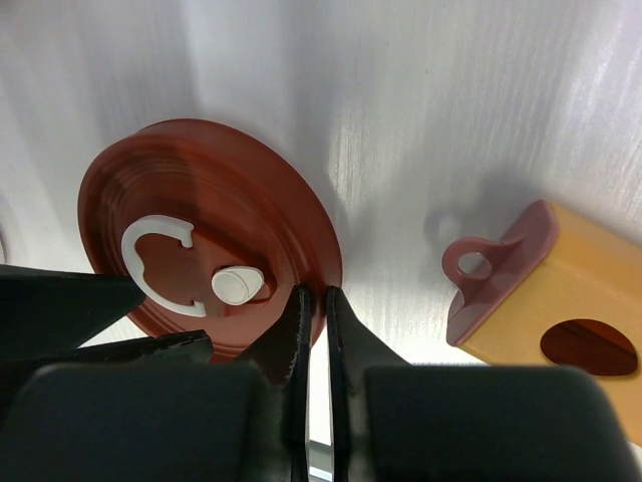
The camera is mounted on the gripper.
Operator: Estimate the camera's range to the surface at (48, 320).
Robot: 15 cm
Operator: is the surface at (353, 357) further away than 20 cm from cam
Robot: no
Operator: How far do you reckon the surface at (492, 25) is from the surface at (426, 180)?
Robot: 5 cm
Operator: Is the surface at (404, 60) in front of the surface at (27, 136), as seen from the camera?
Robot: yes
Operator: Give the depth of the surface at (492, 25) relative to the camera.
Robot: 10 cm
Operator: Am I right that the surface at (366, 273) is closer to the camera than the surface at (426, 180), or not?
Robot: no
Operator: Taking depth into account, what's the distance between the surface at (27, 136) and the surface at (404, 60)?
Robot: 17 cm
